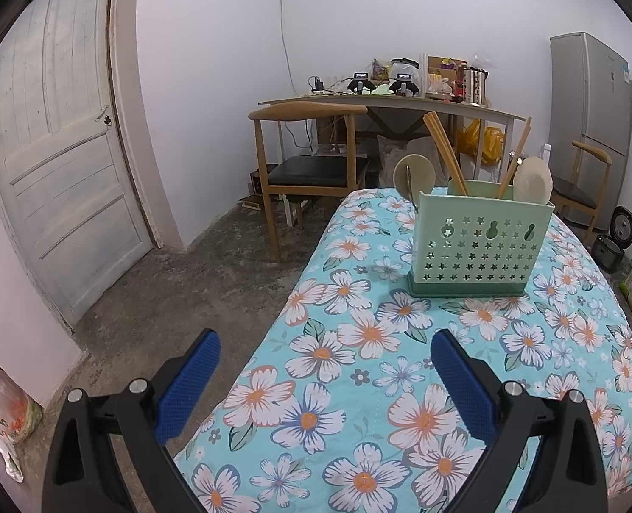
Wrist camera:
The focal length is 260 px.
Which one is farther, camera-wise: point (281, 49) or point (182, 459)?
point (281, 49)
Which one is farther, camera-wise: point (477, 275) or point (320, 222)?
point (320, 222)
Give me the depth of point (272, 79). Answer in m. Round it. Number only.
1.9
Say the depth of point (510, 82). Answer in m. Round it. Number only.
1.4
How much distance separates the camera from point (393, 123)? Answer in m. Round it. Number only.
1.8
